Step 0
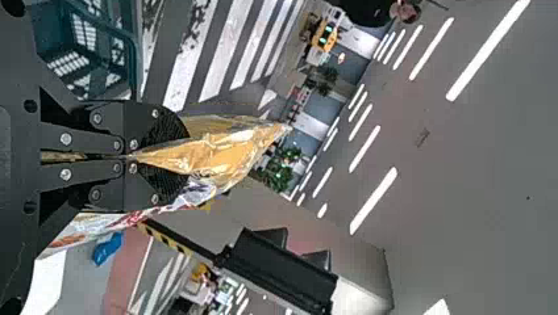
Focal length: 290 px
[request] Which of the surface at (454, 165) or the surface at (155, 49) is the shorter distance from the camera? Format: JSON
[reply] {"result": "surface at (155, 49)"}
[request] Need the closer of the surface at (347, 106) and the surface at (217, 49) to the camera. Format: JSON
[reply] {"result": "surface at (217, 49)"}
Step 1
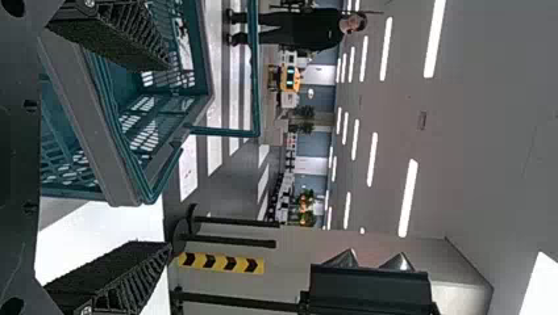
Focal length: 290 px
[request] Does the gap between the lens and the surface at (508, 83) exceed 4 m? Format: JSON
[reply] {"result": false}
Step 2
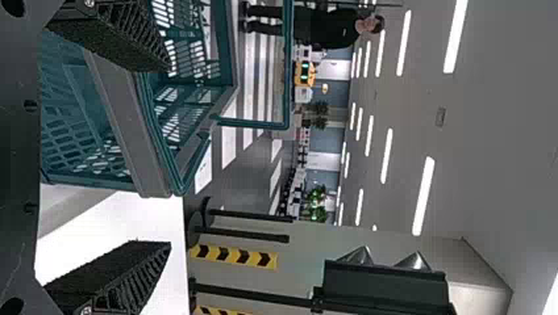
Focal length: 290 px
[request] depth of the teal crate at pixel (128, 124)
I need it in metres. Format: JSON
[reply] {"result_m": 0.25}
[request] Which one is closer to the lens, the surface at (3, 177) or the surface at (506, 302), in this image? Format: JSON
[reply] {"result": "surface at (3, 177)"}
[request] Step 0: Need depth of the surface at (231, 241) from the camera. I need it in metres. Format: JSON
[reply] {"result_m": 2.73}
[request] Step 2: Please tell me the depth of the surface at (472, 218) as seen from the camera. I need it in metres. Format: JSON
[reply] {"result_m": 2.85}
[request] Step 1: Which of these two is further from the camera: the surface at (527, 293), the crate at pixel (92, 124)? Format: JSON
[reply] {"result": "surface at (527, 293)"}
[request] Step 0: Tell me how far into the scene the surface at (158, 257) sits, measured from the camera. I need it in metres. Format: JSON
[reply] {"result_m": 4.99}
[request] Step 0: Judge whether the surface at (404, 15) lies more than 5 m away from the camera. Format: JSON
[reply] {"result": false}
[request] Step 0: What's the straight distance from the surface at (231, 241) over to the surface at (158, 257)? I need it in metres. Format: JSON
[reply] {"result_m": 2.97}
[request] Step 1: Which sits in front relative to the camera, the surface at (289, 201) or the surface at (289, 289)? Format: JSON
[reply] {"result": "surface at (289, 289)"}
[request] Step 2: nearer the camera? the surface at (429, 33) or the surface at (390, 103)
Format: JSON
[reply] {"result": "surface at (429, 33)"}
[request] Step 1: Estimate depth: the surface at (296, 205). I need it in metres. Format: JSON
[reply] {"result_m": 10.59}
